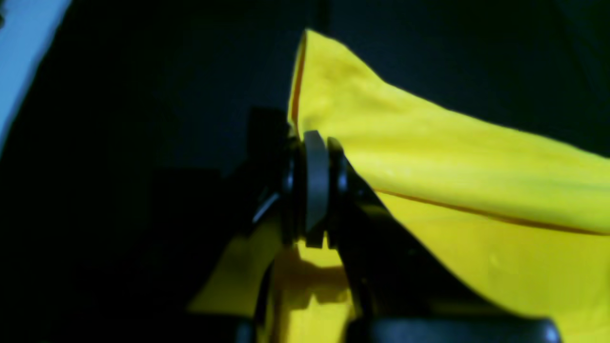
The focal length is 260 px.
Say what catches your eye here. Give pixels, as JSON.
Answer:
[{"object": "t-shirt", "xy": [452, 157]}]

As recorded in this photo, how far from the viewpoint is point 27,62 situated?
0.638ft

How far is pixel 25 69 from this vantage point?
192mm

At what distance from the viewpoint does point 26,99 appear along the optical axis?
0.185 metres

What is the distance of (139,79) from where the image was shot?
20.2 centimetres

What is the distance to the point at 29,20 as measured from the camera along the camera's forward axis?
0.678ft

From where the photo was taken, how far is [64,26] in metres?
0.209
